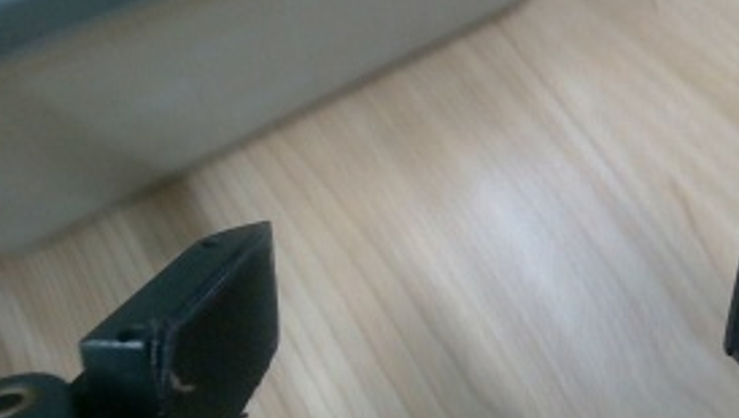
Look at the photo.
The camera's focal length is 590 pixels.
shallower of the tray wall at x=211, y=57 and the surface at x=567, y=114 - the tray wall at x=211, y=57
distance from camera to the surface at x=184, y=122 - 8 inches
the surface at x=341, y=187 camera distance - 8 inches
